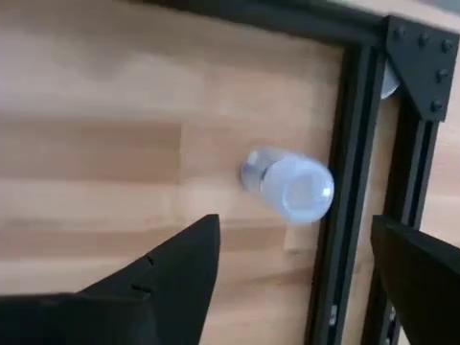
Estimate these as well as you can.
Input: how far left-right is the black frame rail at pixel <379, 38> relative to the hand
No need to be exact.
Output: right by 6cm
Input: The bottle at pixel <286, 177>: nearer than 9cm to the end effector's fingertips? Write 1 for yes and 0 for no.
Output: 1
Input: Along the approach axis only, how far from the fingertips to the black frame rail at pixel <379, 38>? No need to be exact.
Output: 11cm
